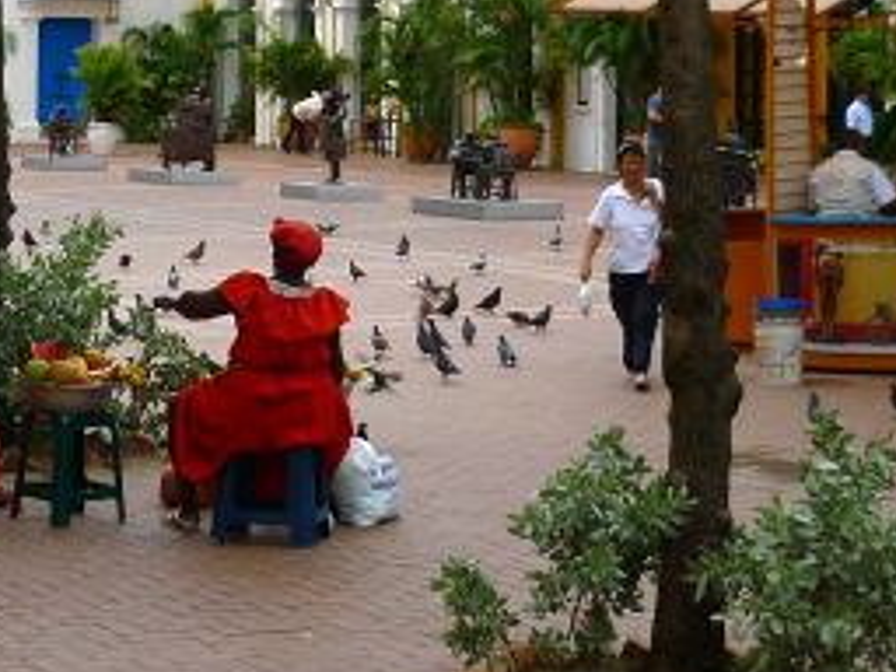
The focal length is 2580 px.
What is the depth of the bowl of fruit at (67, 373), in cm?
989.1
